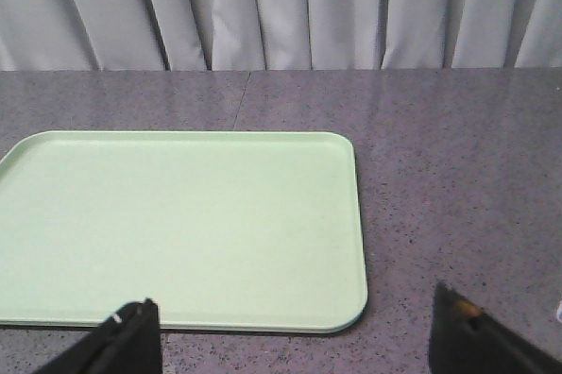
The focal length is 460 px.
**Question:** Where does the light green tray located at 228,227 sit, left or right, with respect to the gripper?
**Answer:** Left

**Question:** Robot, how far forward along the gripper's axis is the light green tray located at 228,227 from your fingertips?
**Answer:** About 28.5 cm

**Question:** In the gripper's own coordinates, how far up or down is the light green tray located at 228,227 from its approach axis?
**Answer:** 9.4 cm down

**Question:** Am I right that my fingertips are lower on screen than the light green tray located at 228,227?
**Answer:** Yes

